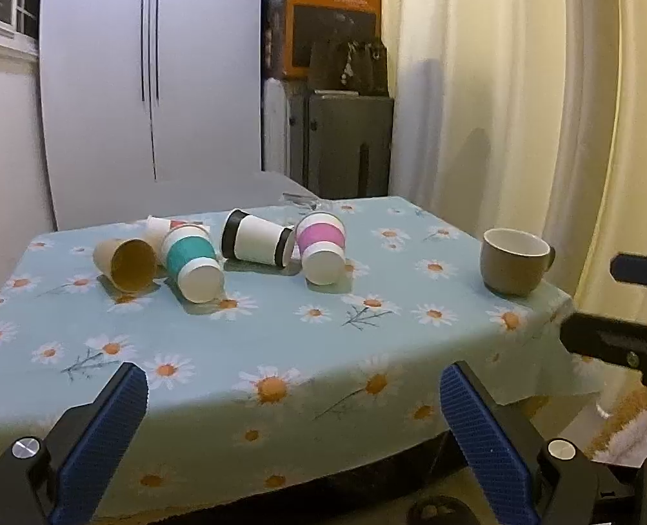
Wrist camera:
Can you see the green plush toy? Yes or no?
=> No.
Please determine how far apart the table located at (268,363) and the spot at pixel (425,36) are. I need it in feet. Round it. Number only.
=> 4
